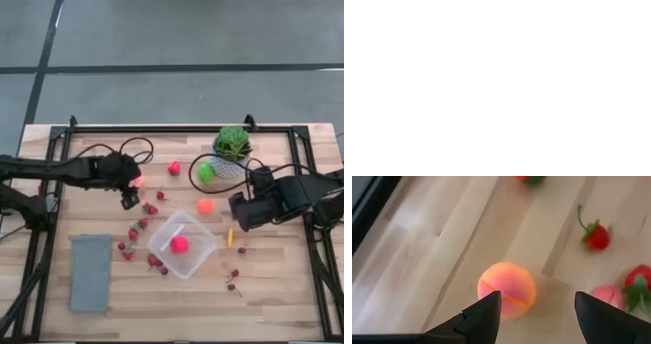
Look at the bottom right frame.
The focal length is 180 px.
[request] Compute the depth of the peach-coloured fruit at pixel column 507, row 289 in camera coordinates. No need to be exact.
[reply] Measured from the camera, the peach-coloured fruit at pixel column 507, row 289 is 150mm away.
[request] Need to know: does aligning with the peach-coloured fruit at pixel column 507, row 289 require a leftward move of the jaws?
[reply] yes
